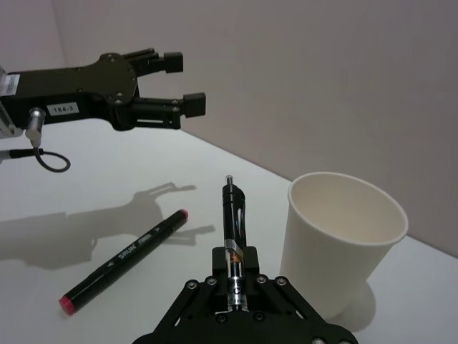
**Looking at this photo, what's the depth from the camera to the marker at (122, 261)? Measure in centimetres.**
26.9

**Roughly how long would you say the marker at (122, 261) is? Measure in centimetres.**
15.5

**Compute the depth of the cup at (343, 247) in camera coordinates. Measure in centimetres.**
18.4

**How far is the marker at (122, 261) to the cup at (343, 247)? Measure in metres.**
0.199

